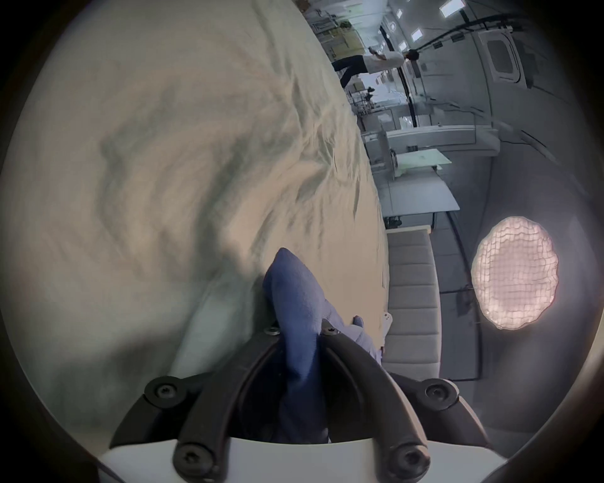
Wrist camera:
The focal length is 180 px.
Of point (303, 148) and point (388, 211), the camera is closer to point (303, 148).
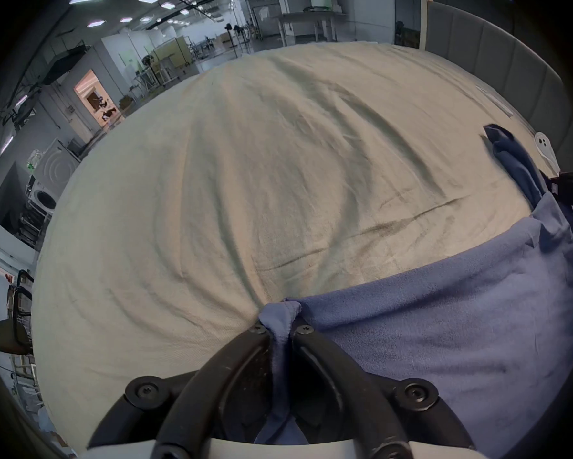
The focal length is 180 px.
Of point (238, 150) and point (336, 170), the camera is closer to point (336, 170).
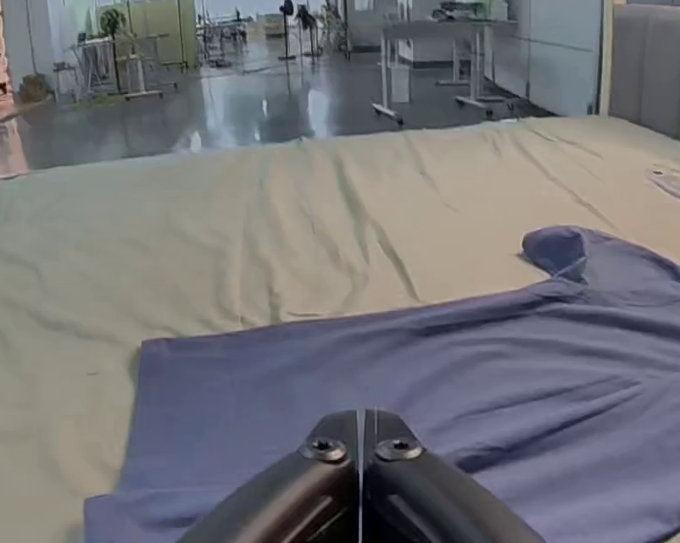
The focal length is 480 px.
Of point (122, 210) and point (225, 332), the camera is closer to point (225, 332).
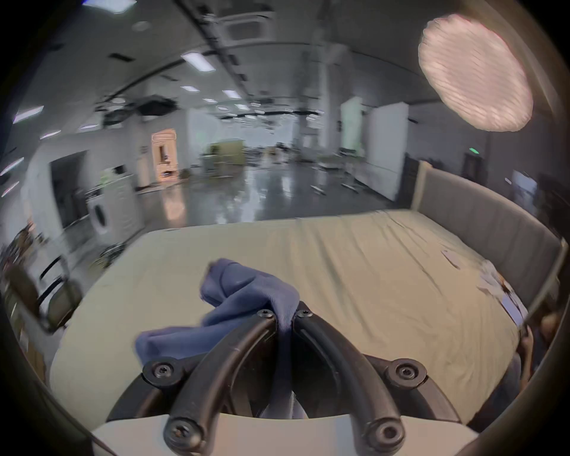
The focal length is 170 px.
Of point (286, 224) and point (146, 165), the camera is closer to point (286, 224).
